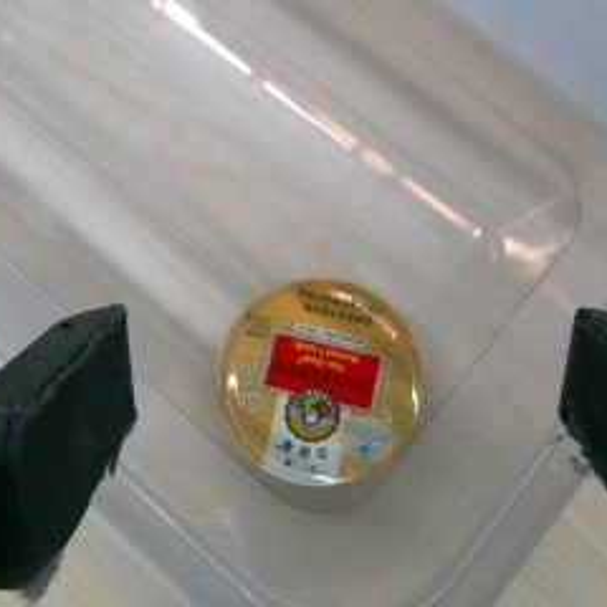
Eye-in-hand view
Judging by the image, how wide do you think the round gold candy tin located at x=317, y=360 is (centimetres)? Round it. 7
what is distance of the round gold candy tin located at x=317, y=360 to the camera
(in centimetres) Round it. 18
